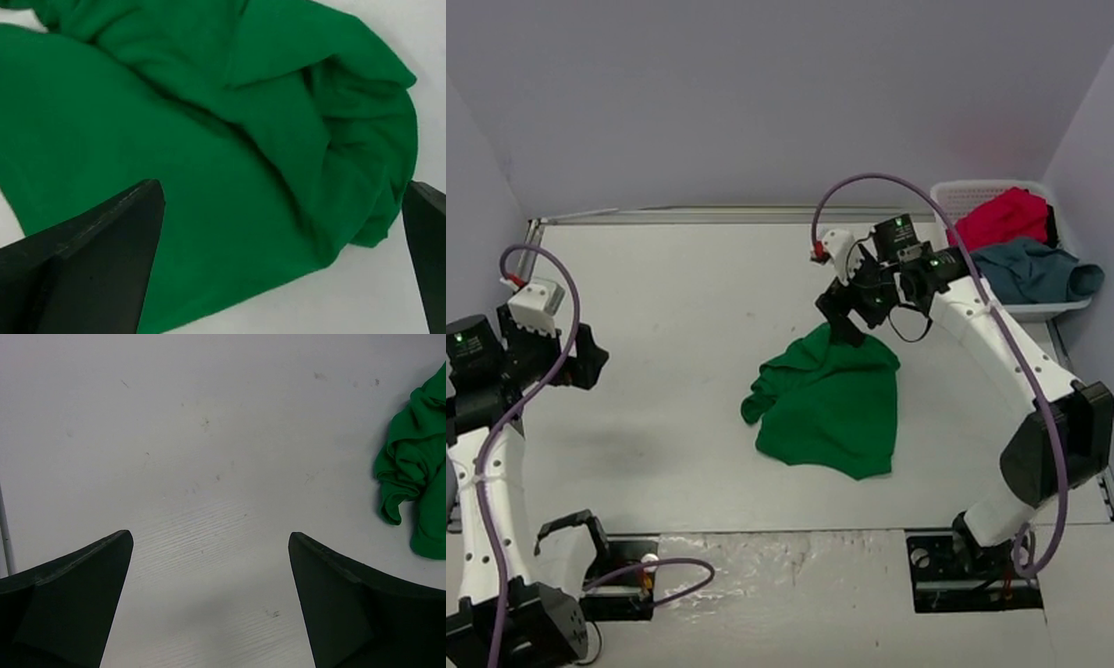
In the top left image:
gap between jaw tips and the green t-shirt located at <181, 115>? 144 millimeters
